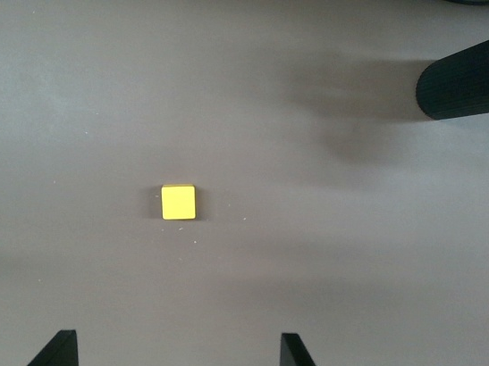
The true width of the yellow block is 5.0 centimeters.
